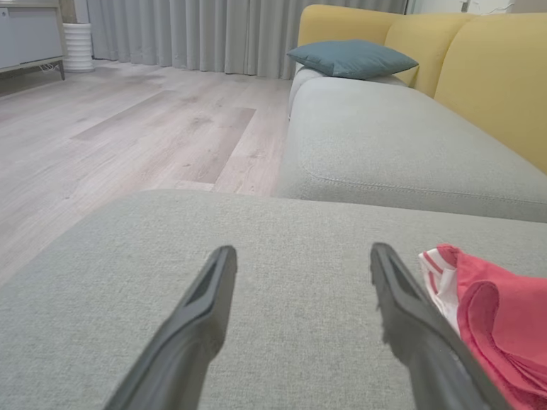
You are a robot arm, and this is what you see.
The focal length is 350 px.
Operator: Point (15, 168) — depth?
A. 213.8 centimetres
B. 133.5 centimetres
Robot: B
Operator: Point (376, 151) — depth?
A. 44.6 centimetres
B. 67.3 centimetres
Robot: B
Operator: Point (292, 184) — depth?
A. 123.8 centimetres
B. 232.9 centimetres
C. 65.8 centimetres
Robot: C
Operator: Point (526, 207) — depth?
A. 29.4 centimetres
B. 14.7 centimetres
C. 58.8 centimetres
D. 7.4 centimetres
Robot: C
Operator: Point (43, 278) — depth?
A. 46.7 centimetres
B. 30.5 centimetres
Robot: B
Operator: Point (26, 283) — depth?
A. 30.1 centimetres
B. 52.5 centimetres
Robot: A
